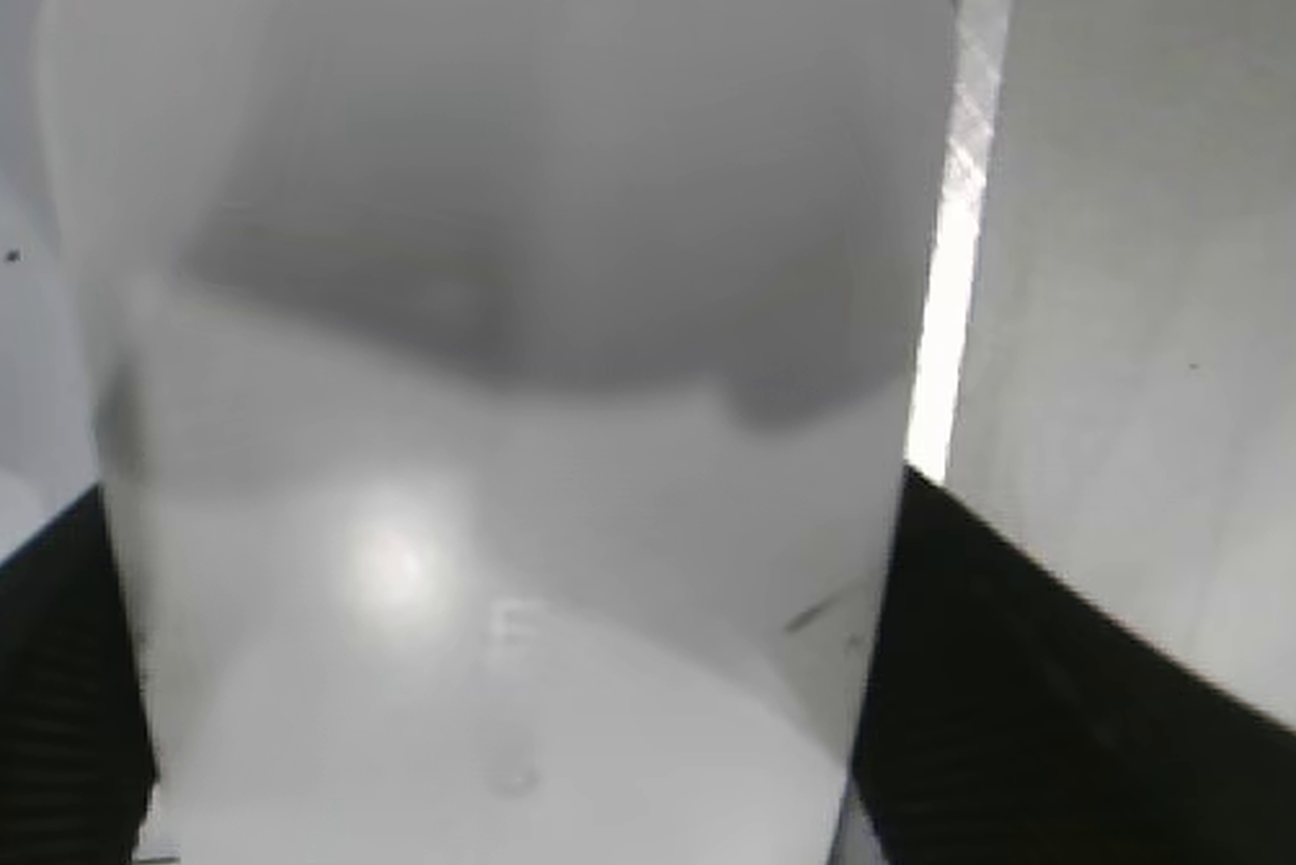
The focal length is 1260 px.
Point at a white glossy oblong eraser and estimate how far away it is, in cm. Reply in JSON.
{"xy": [496, 401], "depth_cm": 9.3}
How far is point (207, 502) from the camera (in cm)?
9.6
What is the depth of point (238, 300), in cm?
9.0
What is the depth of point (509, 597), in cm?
9.9
